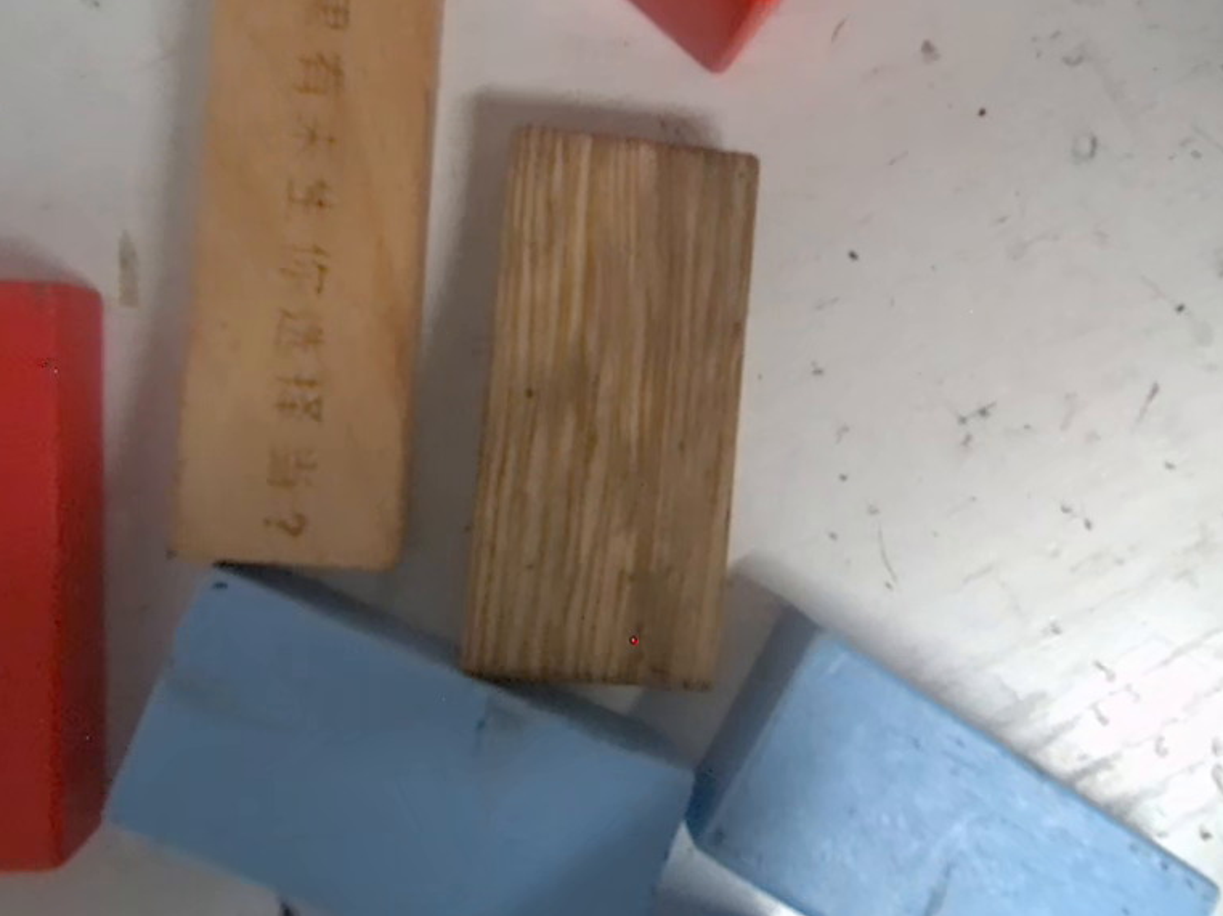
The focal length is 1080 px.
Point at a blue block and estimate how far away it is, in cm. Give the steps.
Location: (464, 814)
Endpoints: (161, 681), (651, 893)
Size in the image = √((651 - 161)² + (893 - 681)²) = 534 px
True size ≈ 6.0 cm
Distance = focal length × true size / size in the image = 1080 × 6.0 / 534 = 12.1 cm
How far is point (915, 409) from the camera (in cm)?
14.4
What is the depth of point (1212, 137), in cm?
15.0
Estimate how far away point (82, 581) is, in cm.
12.6
